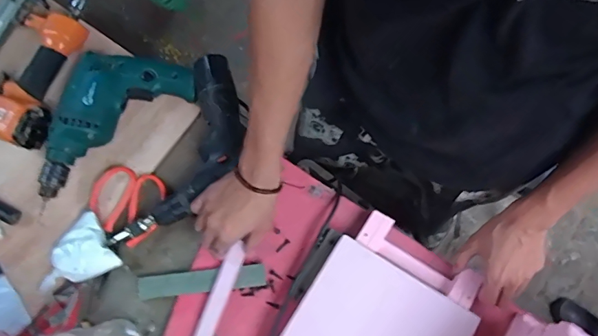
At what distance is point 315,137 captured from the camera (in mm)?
738

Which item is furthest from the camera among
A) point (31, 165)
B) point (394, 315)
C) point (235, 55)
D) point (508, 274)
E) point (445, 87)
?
point (235, 55)

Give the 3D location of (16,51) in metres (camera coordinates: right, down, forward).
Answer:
(-0.408, -0.170, 0.696)

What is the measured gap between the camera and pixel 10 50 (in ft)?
2.267

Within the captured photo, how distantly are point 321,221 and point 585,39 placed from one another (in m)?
0.400

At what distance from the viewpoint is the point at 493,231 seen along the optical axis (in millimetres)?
517

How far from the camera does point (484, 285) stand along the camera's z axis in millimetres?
562

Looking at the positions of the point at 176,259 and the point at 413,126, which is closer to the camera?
the point at 413,126

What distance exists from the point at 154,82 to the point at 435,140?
409mm

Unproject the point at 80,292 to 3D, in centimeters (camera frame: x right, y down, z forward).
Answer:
(-28.6, 16.6, 61.7)

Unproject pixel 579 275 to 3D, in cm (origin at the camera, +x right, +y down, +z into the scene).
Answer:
(82.7, 31.7, 122.5)

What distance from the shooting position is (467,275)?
0.568 metres

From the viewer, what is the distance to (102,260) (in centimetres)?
61.6

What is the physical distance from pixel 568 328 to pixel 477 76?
29.5 cm

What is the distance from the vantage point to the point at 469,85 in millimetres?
365

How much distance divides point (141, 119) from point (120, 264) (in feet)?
0.682

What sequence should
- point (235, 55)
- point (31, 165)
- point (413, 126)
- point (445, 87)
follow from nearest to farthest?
point (445, 87) < point (413, 126) < point (31, 165) < point (235, 55)

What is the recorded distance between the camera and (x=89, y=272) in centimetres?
61.2

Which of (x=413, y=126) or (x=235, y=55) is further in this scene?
(x=235, y=55)

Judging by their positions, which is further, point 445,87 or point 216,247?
point 216,247

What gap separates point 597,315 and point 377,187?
0.733 meters

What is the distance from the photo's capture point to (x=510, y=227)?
0.504 meters

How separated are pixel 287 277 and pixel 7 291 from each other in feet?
1.224
